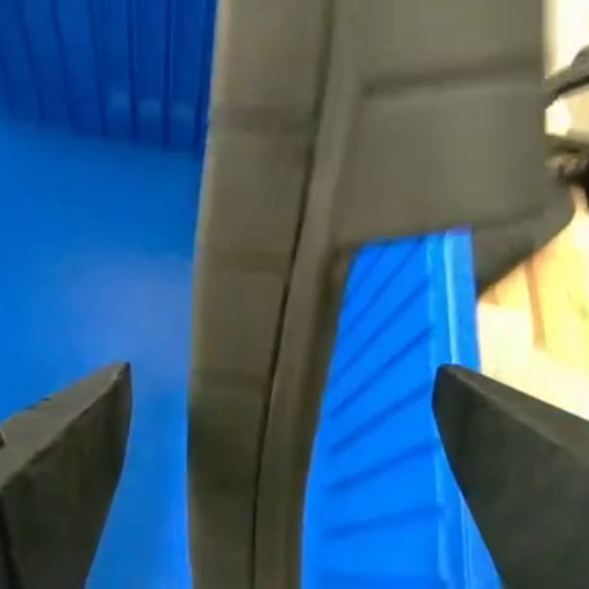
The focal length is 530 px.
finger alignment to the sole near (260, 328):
left: 0.8 cm / up: 1.8 cm
